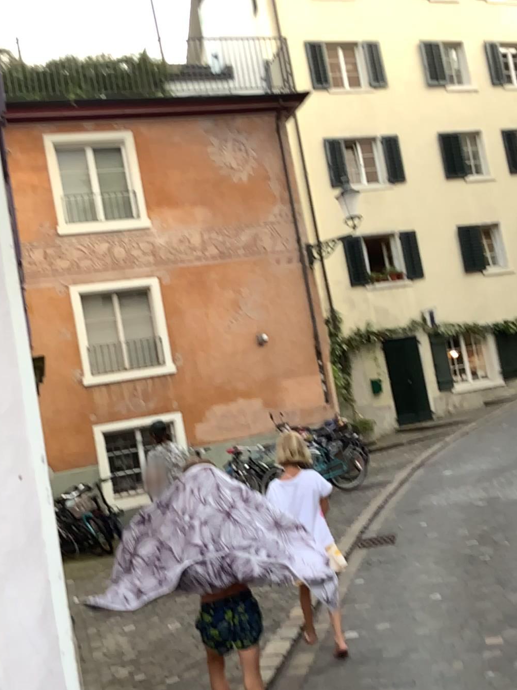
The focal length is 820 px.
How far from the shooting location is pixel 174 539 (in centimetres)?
321

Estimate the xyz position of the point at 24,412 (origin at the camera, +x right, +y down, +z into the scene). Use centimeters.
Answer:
(-68, 20, 236)

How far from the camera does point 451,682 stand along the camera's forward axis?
150 inches

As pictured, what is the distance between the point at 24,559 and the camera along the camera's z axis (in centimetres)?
228

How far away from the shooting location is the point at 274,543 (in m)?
3.22

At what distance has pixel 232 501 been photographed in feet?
10.9

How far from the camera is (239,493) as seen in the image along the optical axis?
340 centimetres

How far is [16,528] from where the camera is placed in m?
2.29

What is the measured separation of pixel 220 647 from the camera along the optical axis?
3247 millimetres

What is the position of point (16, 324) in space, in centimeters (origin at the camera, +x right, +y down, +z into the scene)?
(-71, -6, 239)

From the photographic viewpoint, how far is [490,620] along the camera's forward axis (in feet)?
15.1
